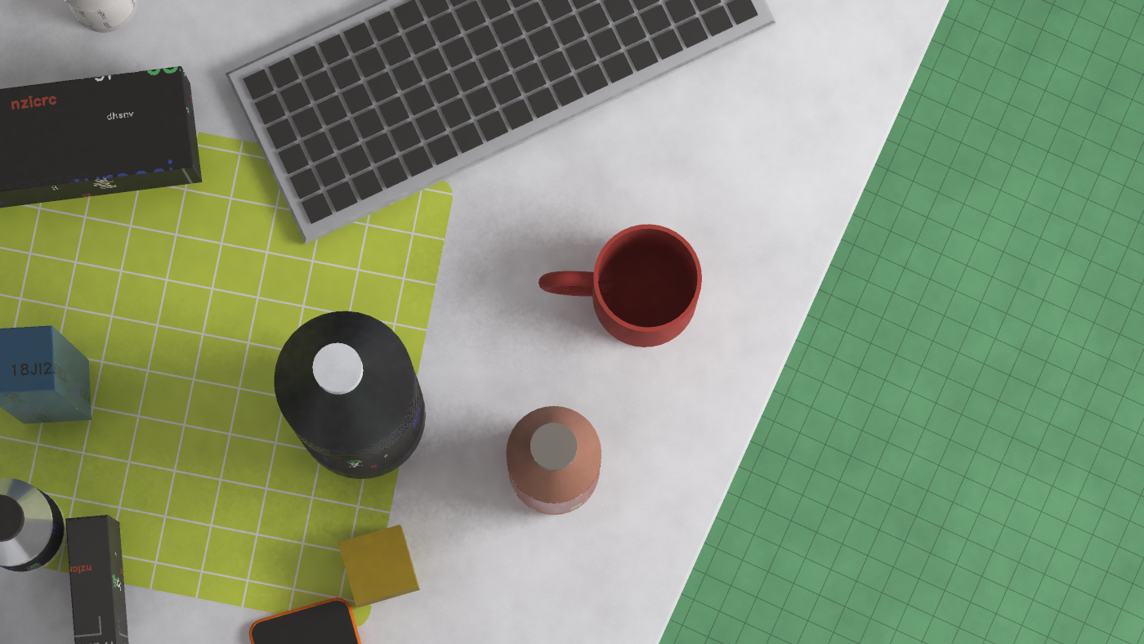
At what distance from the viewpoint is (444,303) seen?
284.9cm

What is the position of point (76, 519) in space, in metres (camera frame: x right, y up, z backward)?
(-0.329, -0.131, -2.756)

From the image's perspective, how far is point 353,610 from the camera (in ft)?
9.265

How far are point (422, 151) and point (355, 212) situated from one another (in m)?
0.062

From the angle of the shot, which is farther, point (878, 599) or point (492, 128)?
point (878, 599)

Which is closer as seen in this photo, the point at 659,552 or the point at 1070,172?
the point at 659,552

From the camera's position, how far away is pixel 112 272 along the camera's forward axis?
2850 millimetres

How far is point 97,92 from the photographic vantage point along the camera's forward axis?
279.4 centimetres

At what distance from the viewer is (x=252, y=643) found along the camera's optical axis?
2814 mm

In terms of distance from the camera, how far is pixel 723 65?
286.8 cm

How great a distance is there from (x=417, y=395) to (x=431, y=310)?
182 mm

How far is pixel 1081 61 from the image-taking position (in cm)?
356.5

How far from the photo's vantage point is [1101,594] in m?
3.513

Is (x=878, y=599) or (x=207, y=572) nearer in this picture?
(x=207, y=572)

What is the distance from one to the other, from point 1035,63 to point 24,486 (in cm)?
117.1

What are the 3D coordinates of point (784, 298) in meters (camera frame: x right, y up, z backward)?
(0.146, 0.016, -2.850)

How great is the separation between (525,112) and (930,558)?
32.43 inches

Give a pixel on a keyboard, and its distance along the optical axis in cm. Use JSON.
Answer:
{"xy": [455, 87], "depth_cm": 284.9}
